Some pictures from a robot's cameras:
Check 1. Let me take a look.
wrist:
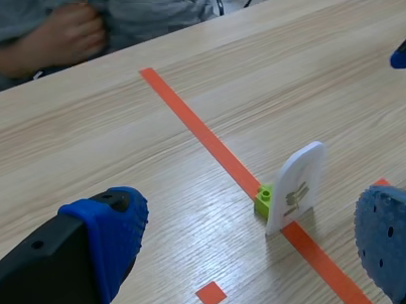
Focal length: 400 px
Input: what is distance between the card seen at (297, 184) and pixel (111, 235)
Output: Pixel (111, 235) lies at a distance from the card seen at (297, 184) of about 261 millimetres.
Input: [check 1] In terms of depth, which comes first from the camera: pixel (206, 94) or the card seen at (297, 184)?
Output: Between the card seen at (297, 184) and pixel (206, 94), the nearer to the camera turns out to be the card seen at (297, 184).
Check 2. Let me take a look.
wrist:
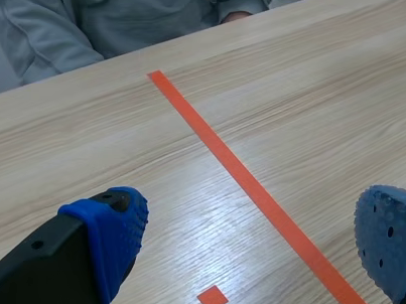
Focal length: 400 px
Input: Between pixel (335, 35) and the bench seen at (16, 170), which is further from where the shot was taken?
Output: Of the bench seen at (16, 170) and pixel (335, 35), the one sitting further away is pixel (335, 35).
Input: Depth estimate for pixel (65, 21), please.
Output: The estimated depth of pixel (65, 21) from the camera is 692 millimetres.
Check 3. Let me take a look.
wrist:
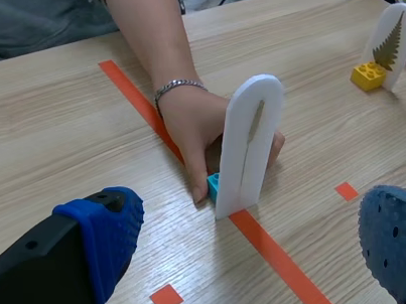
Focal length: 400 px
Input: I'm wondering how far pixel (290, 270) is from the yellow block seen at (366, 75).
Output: Between the yellow block seen at (366, 75) and pixel (290, 270), the distance is 318 millimetres.
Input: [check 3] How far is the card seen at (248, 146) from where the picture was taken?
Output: Looking through the camera, the card seen at (248, 146) is about 318 millimetres away.
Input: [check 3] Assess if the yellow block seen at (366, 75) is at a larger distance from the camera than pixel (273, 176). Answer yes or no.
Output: Yes.
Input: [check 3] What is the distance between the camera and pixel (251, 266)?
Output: As far as I can tell, pixel (251, 266) is 338 millimetres from the camera.
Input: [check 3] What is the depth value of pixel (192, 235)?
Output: The depth of pixel (192, 235) is 358 millimetres.
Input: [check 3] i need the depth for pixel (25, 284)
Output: The estimated depth of pixel (25, 284) from the camera is 79 millimetres.
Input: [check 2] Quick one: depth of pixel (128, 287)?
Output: Measured from the camera, pixel (128, 287) is 345 millimetres away.
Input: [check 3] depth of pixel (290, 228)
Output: Pixel (290, 228) lies at roughly 370 millimetres from the camera.
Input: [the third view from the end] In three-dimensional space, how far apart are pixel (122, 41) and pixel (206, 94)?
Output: From pixel (122, 41) to pixel (206, 94) it is 303 millimetres.
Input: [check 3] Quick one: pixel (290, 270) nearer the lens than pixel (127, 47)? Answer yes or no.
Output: Yes.
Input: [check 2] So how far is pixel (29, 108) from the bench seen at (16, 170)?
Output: Straight-line distance, pixel (29, 108) to the bench seen at (16, 170): 108 millimetres.
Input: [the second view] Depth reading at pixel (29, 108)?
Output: The distance between the lens and pixel (29, 108) is 521 millimetres.
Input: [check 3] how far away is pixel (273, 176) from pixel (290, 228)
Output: The direct distance between pixel (290, 228) and pixel (273, 176) works out to 66 millimetres.
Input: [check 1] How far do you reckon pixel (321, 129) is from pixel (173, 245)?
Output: The distance of pixel (321, 129) from pixel (173, 245) is about 233 millimetres.
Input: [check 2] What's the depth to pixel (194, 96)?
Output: As far as I can tell, pixel (194, 96) is 533 millimetres from the camera.
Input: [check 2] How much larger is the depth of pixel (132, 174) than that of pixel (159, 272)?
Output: The distance from the camera to pixel (132, 174) minus the distance to pixel (159, 272) comes out to 84 millimetres.
